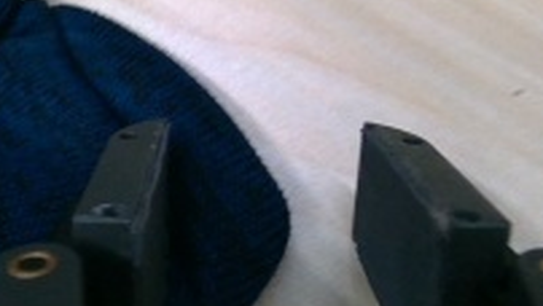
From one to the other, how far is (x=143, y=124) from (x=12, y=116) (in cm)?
2.3

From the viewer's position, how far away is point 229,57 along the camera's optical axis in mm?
134

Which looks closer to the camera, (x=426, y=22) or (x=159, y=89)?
(x=159, y=89)

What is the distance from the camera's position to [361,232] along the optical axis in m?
0.110

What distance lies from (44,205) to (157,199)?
20 millimetres

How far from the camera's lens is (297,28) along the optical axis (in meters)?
0.137

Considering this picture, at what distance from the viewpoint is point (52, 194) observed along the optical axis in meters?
0.087

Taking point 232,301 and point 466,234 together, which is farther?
point 232,301

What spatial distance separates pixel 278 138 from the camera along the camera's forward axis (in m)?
0.127

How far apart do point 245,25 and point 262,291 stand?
6.1 cm

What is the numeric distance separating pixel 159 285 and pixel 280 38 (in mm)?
73

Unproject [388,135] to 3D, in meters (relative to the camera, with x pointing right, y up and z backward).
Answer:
(0.018, 0.003, -0.094)

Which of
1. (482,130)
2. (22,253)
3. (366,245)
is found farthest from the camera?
(482,130)

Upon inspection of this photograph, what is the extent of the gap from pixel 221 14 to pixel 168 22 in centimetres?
1.3

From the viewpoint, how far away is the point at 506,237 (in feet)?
0.236

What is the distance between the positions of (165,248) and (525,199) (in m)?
0.074

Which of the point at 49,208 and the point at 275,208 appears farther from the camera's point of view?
the point at 275,208

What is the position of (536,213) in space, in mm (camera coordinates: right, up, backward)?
(51, -12, -120)

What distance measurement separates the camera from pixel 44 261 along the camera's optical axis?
63mm

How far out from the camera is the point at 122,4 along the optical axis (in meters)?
0.141

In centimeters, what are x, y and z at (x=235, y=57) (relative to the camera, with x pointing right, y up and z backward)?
(-0.9, 2.2, -13.4)

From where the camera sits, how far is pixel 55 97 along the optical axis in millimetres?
95

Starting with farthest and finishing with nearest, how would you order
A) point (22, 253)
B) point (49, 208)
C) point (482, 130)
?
point (482, 130) > point (49, 208) > point (22, 253)
